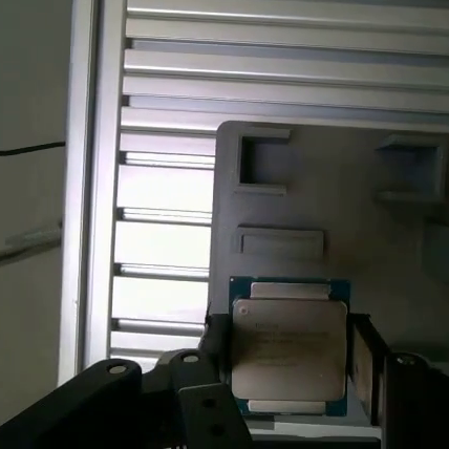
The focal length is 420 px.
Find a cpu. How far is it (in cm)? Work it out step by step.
Location: (290, 334)
Edge pixels: (287, 413), (289, 279)
Span in the image = √((289 − 287)² + (413 − 279)²) = 134 px
Real span ≈ 5.0 cm
Depth = focal length × real span ÷ span in the image = 420 × 5.0 ÷ 134 = 15.7 cm
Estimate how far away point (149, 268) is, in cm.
29.5
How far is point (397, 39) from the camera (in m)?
0.285
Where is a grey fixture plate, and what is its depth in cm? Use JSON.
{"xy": [360, 230], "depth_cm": 28.3}
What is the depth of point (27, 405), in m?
1.151
